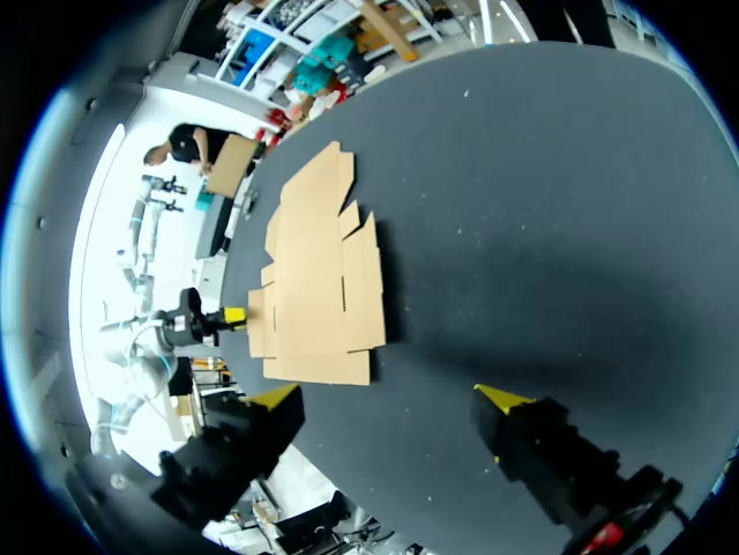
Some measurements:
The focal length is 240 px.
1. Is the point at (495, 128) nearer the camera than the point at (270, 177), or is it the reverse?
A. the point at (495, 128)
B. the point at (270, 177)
A. the point at (495, 128)
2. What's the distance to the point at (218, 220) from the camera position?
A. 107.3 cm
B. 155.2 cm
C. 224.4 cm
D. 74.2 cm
A. 107.3 cm
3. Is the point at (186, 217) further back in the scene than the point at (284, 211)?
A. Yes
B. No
A. Yes
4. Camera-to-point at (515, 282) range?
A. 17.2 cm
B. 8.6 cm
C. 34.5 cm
A. 17.2 cm
